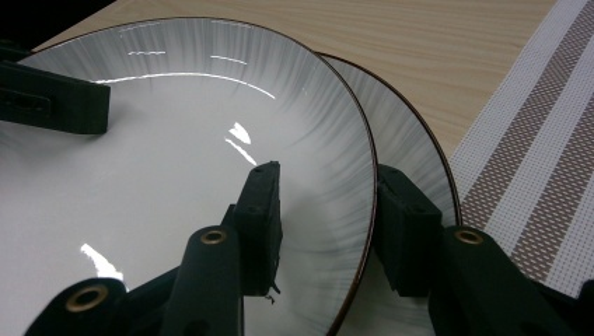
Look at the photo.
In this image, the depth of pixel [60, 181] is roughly 15 cm.
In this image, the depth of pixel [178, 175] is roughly 15 cm.
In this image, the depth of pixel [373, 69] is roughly 19 cm.
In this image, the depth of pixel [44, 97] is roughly 12 cm.
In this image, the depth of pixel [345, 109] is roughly 11 cm.
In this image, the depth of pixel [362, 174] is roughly 9 cm.
